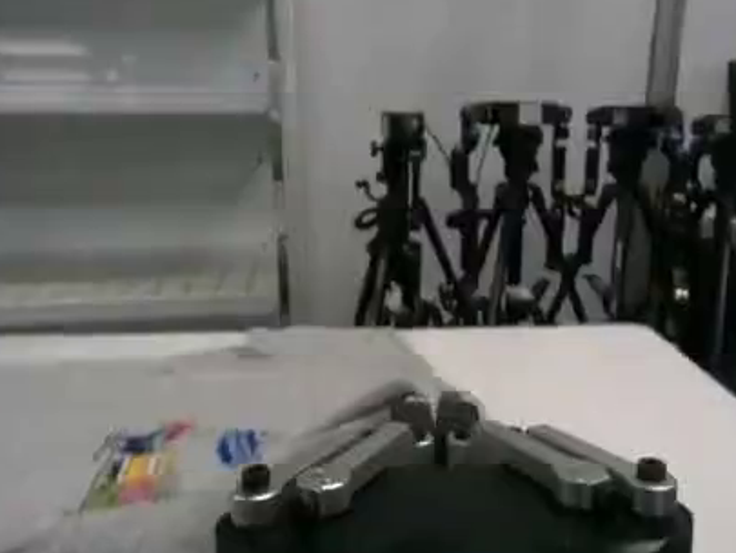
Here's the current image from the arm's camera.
Q1. How far does the camera sit from the spot at pixel (506, 215), in meters? Roughly is fine.
A1. 1.3

Q2. Is the spot at pixel (576, 224) more than 0.6 m from where the picture was taken?
A2. yes

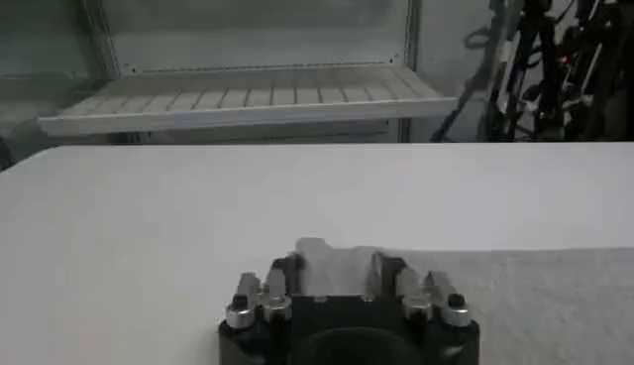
Q3. How far does the camera sit from the spot at pixel (315, 182), in meters? Roughly is fine.
A3. 0.3

Q4. Is the spot at pixel (155, 255) more than 0.1 m from where the picture was taken?
A4. yes

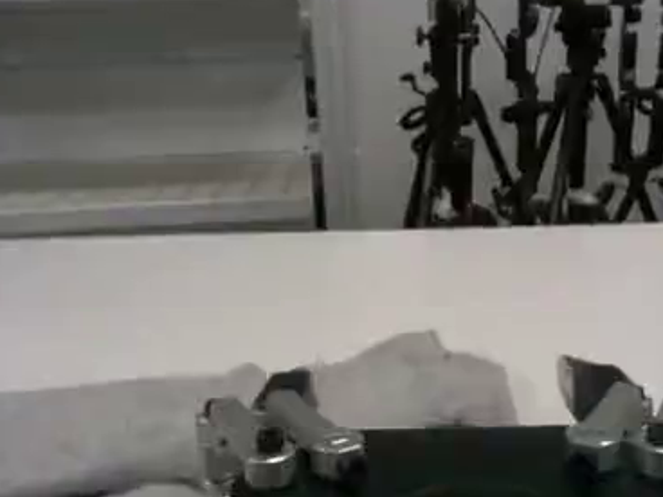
Q5. How far does the camera sit from the spot at pixel (507, 83), in meters? Roughly is fine.
A5. 1.5

Q6. Is the spot at pixel (651, 99) more than 2 m from where the picture was taken?
A6. no

